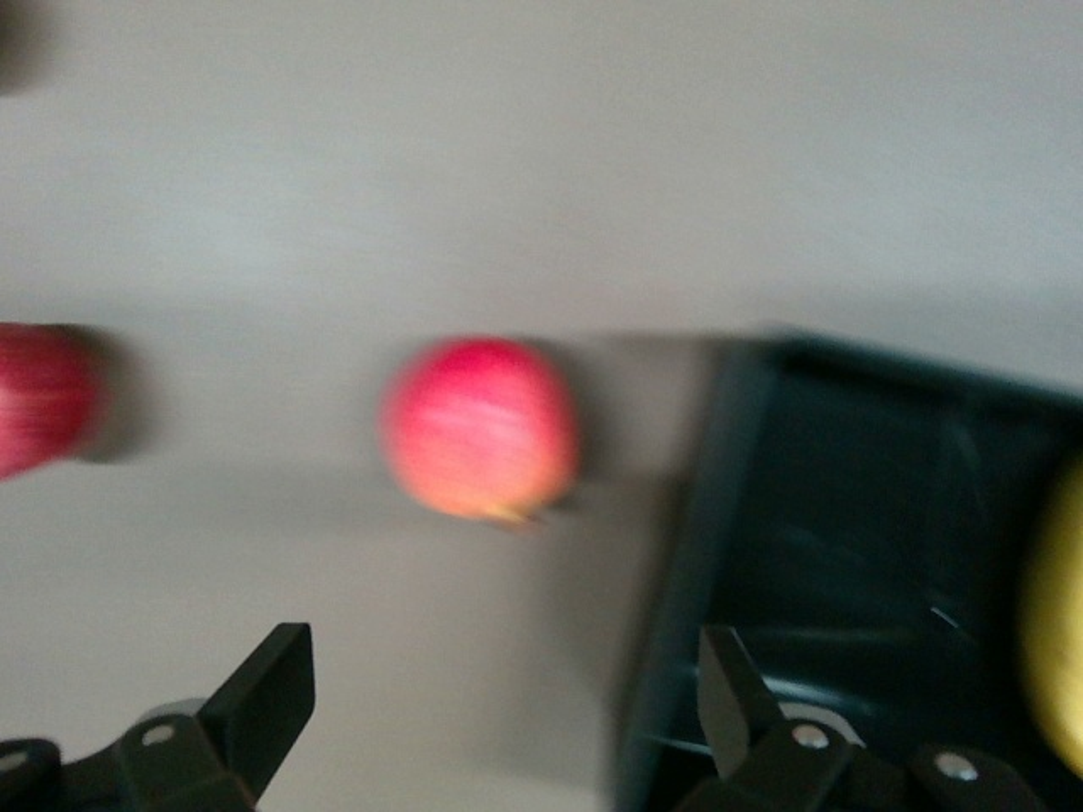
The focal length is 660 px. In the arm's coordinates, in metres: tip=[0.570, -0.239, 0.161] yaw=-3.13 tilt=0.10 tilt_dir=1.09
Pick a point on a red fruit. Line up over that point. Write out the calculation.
Red fruit: pixel (481, 430)
Spot straight below the gripper: (535, 510)
Gap right in the image: about -0.019 m
Gap up in the image: about 0.040 m
Image right, in the arm's axes = (cos(yaw), sin(yaw)) = (cos(-3.13), sin(-3.13)) = (-1.000, -0.012)
Image up, in the arm's axes = (-sin(yaw), cos(yaw)) = (0.012, -1.000)
Move = gap right * image right + gap up * image up = -0.019 * (-1.000, -0.012) + 0.040 * (0.012, -1.000) = (0.019, -0.040) m
Goal = tip + move = (0.570, -0.239) + (0.019, -0.040) = (0.589, -0.279) m
Length of the move = sqrt(0.019^2 + (-0.040)^2) = 0.044 m
Lined up before moving (within 0.02 m)? 0.044 >= 0.02, so no
